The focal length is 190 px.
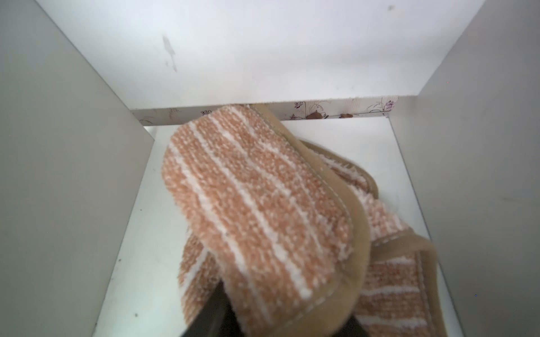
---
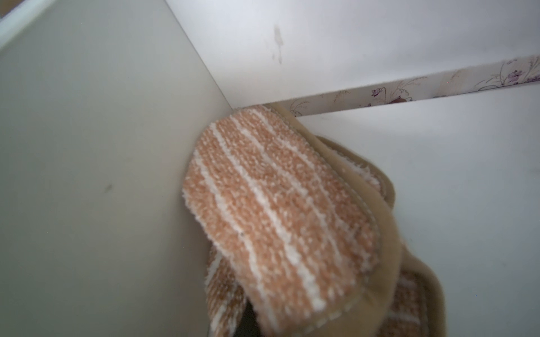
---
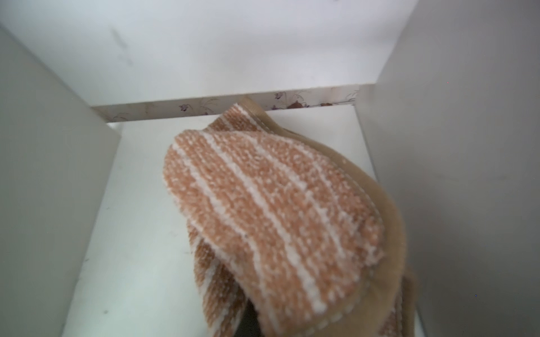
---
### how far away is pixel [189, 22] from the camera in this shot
7.8 centimetres

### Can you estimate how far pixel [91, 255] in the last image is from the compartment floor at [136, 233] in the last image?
2.2 centimetres

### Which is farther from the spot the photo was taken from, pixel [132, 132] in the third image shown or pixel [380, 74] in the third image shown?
pixel [132, 132] in the third image shown

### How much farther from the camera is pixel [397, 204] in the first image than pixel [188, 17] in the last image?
3.7 centimetres

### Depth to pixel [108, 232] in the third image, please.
10.3 centimetres

